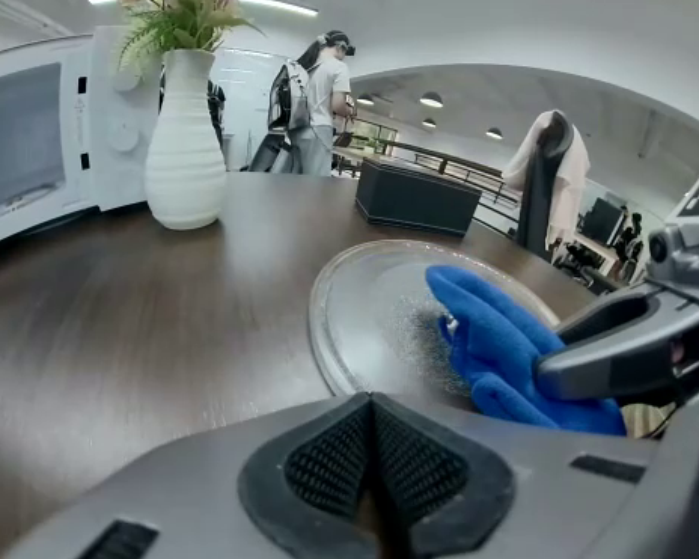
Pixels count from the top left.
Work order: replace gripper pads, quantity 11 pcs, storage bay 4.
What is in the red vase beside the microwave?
The vase is white; it holds flowers and greenery.
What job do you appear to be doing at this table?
Wiping a round plate clean
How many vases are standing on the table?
One
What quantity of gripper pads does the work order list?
11 pcs
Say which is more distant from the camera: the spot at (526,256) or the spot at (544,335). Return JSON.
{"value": "spot at (526,256)"}
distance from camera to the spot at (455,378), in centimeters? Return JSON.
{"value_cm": 13.5}
